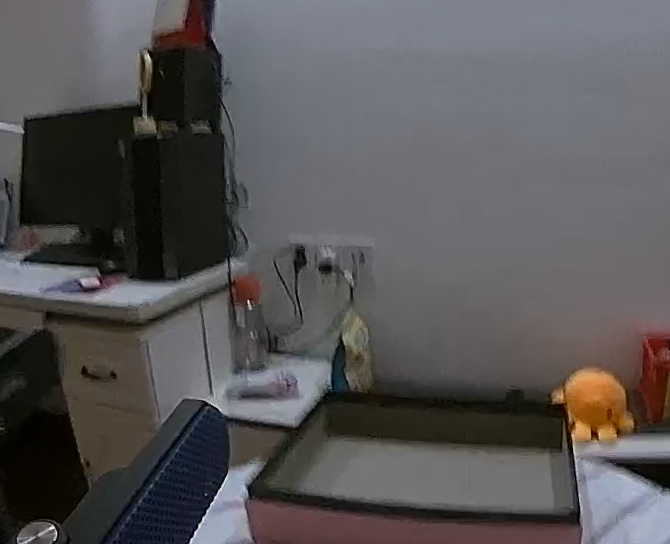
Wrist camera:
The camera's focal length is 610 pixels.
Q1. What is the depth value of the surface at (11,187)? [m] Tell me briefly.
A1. Around 2.08 metres.

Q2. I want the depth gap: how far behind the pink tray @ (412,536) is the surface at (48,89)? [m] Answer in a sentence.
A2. The surface at (48,89) is farther by 1.49 metres.

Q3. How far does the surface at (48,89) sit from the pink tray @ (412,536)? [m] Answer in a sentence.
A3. That's roughly 2.03 metres.

